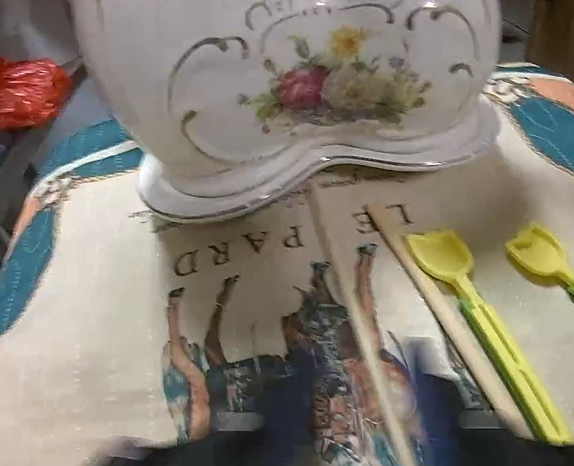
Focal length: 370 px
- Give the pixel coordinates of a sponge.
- not in view
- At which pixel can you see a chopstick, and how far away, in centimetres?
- x=361, y=342, 12.7 centimeters
